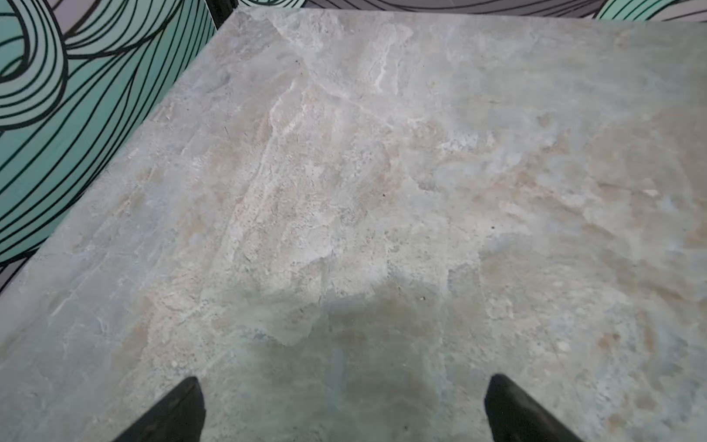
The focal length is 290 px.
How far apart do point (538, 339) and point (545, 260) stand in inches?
1.74

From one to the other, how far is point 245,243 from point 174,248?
4.8 cm

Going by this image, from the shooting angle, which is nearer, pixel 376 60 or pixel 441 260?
pixel 441 260

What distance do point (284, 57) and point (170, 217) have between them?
19.4 centimetres

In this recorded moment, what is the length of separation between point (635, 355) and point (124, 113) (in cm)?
43.3

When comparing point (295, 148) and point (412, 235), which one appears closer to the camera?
point (412, 235)

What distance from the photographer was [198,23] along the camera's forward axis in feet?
1.22

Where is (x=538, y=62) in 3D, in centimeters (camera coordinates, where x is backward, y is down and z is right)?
(-27.5, -13.5, 16.8)

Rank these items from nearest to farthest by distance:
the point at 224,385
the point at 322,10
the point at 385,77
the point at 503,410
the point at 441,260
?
the point at 503,410 < the point at 224,385 < the point at 441,260 < the point at 385,77 < the point at 322,10

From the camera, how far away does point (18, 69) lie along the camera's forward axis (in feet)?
0.68

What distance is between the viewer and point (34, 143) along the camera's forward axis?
0.731 ft

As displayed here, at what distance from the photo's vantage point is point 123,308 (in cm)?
16.9

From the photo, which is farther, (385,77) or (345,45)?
(345,45)

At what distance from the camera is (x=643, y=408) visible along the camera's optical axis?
0.447 feet

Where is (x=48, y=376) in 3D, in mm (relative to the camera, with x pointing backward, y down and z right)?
(-150, 78, -164)

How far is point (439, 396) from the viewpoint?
14.0 cm

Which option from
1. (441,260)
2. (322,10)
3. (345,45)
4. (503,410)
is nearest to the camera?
(503,410)

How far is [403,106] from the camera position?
25.2 centimetres

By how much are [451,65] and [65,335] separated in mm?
345

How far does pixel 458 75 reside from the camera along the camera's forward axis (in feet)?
0.89

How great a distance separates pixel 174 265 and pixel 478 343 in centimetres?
18.2

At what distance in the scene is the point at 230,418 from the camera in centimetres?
13.8

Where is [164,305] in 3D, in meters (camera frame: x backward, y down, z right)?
(-0.169, 0.046, -0.112)
